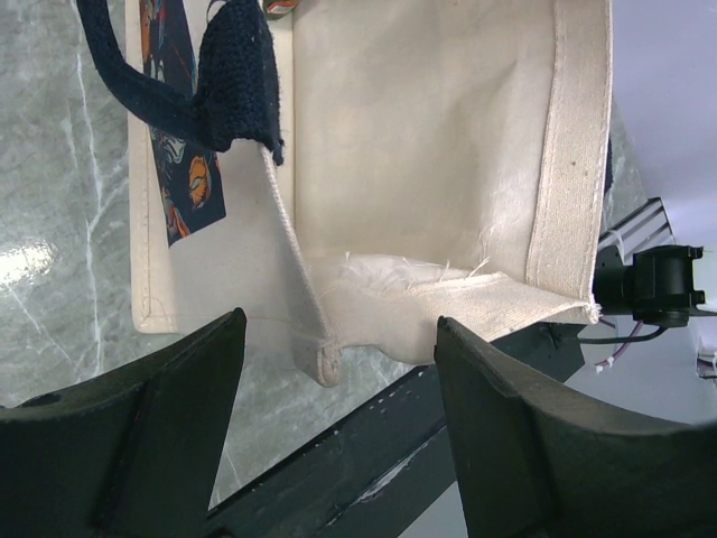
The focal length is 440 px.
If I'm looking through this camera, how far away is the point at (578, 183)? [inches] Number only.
8.0
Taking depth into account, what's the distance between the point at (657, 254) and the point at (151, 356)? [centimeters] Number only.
53.8
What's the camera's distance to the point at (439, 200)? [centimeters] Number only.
26.6
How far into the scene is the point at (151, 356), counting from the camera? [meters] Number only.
0.103
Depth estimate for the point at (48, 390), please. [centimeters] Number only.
27.8
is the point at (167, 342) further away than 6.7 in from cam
yes
